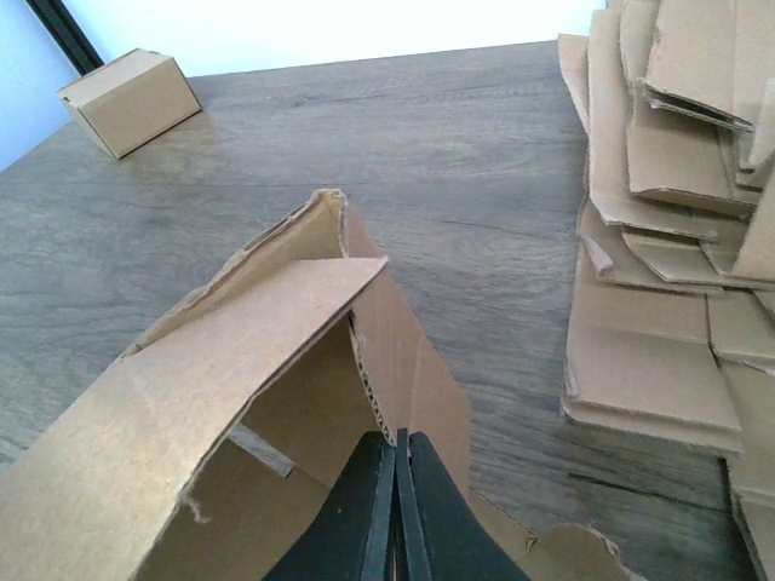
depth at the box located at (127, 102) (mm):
489
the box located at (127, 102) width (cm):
11.5
